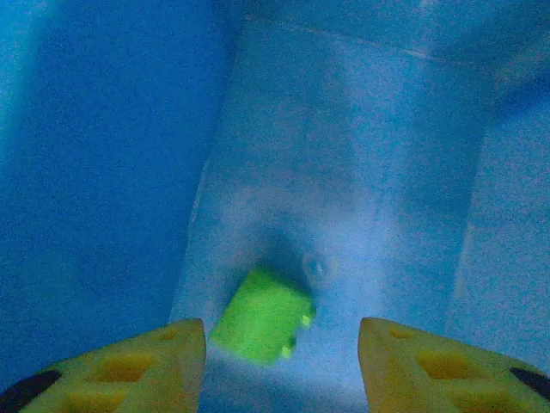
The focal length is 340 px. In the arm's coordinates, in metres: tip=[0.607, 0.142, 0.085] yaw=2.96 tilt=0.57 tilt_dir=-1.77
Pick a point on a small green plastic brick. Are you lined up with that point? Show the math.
Small green plastic brick: pixel (260, 322)
Going straight down, the gripper lands at: (280, 312)
Error right in the picture: about -0.007 m
Error up in the picture: about -0.003 m
Picture right, in the arm's axes = (cos(yaw), sin(yaw)) = (cos(2.96), sin(2.96)) = (-0.984, 0.181)
Picture up, in the arm's axes = (-sin(yaw), cos(yaw)) = (-0.181, -0.984)
Move = error right * picture right + error up * picture up = -0.007 * (-0.984, 0.181) + (-0.003) * (-0.181, -0.984) = (0.007, 0.002) m
Target = tip + move = (0.607, 0.142) + (0.007, 0.002) = (0.614, 0.144) m
Distance to move = sqrt(0.007^2 + 0.002^2) = 0.007 m
Lined up (within 0.02 m)? 0.007 < 0.02, so yes
